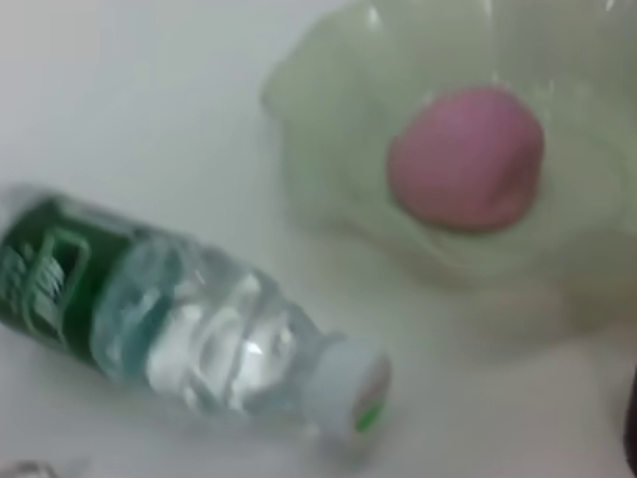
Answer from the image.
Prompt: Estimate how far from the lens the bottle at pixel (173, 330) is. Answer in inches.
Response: 12.5 inches

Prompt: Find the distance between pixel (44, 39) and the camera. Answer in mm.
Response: 579 millimeters

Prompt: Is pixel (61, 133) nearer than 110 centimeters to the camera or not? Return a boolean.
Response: True

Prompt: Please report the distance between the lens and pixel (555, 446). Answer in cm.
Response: 32.5 centimeters

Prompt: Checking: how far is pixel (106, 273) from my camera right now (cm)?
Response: 32.8 centimeters

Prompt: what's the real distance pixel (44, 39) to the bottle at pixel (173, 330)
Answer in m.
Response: 0.327 meters

